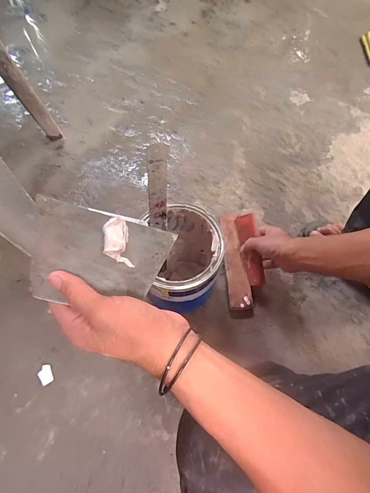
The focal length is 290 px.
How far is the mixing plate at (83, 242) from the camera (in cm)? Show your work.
Edge pixels: (36, 238), (177, 237)
Actual size ≈ 14.0 cm
Apparent size = √((177 − 36)² + (238 − 237)²) = 141 px
Depth = focal length × actual size / apparent size = 290 × 14.0 / 141 = 28.8 cm
